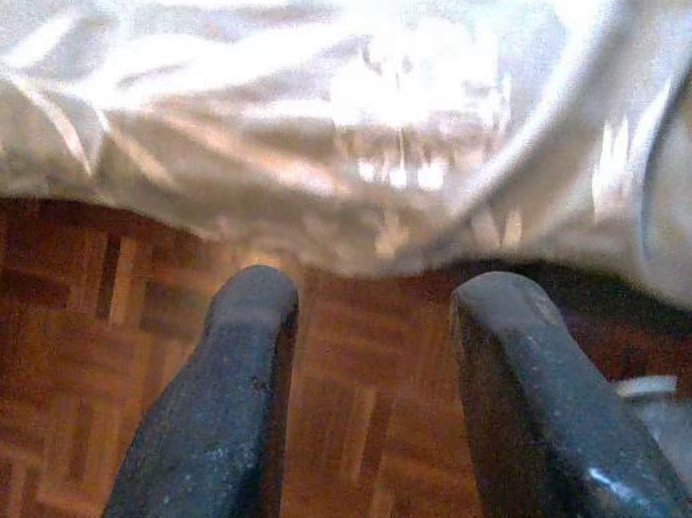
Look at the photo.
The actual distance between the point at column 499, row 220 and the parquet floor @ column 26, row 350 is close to 80.9 cm.
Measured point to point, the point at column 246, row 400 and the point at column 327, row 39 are 23.4 cm apart.
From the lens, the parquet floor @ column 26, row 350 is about 81.5 cm away.
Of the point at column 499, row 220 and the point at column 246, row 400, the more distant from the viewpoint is the point at column 499, row 220.
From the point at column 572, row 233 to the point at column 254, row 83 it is 17.4 cm.
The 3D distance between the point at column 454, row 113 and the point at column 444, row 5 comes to 4.9 cm.
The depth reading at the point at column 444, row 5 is 24.7 cm.
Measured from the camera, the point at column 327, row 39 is 26.1 cm away.
